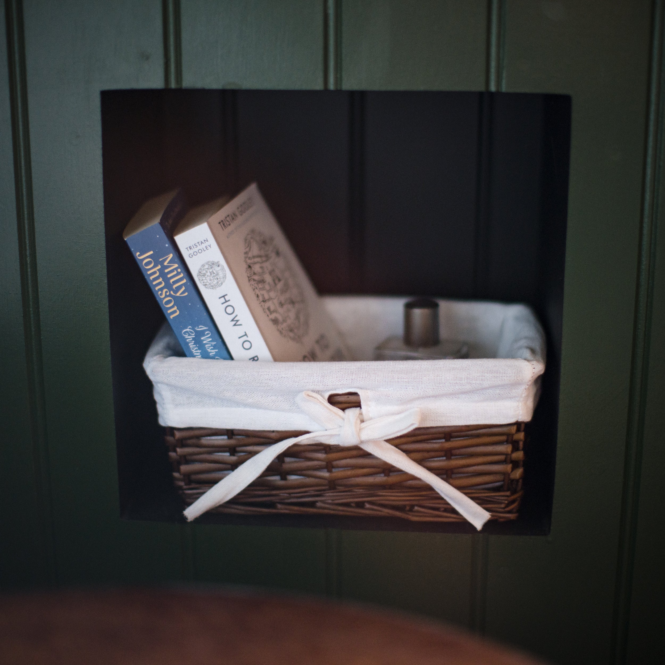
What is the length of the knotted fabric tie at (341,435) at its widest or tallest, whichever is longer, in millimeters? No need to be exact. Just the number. 222
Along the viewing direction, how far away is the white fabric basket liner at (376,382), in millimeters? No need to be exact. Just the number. 719
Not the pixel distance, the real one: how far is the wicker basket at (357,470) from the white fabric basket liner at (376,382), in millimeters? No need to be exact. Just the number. 78
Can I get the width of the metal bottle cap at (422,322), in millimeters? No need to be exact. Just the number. 30
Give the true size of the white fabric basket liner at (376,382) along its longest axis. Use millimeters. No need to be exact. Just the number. 286
